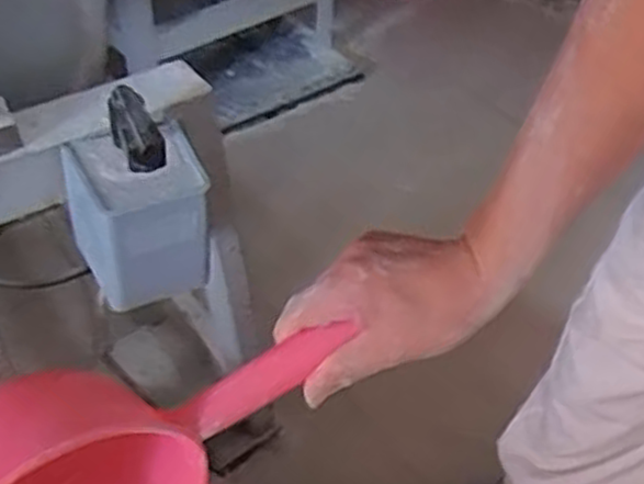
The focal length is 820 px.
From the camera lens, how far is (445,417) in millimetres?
1037

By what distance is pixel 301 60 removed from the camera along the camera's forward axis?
5.546ft

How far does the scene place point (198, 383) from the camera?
3.724 ft

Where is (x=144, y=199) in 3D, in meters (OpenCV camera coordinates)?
(-0.122, -0.028, 0.562)

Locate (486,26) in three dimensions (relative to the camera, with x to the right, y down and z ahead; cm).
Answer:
(38.5, -49.9, 200.5)

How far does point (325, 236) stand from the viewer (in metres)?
1.75

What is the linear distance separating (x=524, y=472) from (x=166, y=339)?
536mm

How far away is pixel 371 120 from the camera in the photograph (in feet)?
5.98

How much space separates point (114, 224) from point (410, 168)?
1.37 m

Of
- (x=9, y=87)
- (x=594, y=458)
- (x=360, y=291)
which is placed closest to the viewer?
(x=360, y=291)

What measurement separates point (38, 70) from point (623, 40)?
405mm

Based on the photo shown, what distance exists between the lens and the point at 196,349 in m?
1.14

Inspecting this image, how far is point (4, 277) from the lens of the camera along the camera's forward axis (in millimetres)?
829

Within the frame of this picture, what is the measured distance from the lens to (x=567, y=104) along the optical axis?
47.2cm

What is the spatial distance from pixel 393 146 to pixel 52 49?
1.27 m

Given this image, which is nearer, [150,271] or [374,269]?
[374,269]

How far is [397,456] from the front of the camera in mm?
1023

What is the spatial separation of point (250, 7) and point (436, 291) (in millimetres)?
1207

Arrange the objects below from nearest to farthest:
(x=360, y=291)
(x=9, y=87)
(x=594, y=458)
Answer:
1. (x=360, y=291)
2. (x=9, y=87)
3. (x=594, y=458)

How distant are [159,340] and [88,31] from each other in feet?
1.86

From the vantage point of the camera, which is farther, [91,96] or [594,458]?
[594,458]

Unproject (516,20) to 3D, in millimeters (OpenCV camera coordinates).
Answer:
(460, -520, 2030)
